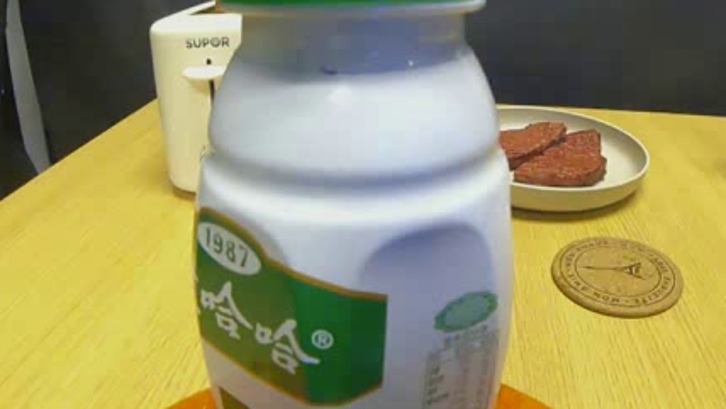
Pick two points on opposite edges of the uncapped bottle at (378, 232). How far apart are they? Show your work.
Actual size ≈ 4.8 cm
Edge pixels: (195, 232), (511, 232)
Size in pixels = 511 − 195 = 316 px
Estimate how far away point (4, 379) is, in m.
0.231
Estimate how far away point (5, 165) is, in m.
0.726
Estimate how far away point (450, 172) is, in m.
0.075
